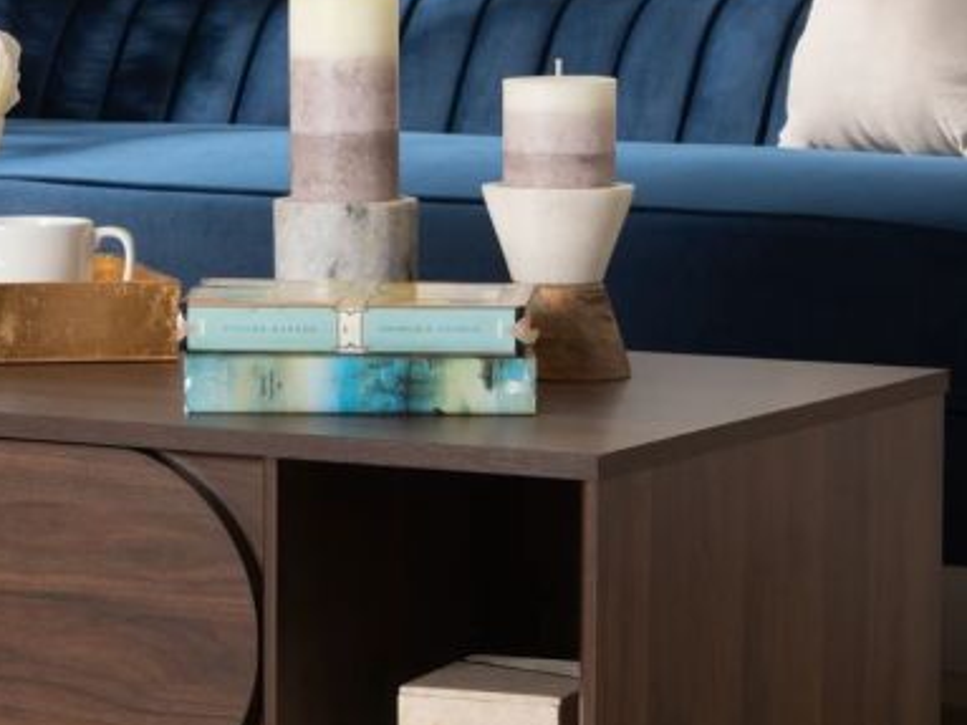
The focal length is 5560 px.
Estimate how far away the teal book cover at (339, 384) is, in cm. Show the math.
Edges: (181, 384), (537, 384)
Physical size ≈ 24.2 cm
Apparent size = 537 - 181 = 356 px
Depth = focal length * physical size / apparent size = 5560 * 24.2 / 356 = 378.0 cm
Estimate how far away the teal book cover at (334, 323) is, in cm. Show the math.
Edges: (181, 316), (524, 319)
Physical size ≈ 23.4 cm
Apparent size = sqrt((524 - 181)^2 + (319 - 316)^2) = 343 px
Depth = focal length * physical size / apparent size = 5560 * 23.4 / 343 = 379.3 cm
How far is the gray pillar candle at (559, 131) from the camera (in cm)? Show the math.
Edges: (502, 131), (617, 131)
Physical size ≈ 8.2 cm
Apparent size = 617 - 502 = 115 px
Depth = focal length * physical size / apparent size = 5560 * 8.2 / 115 = 396.5 cm
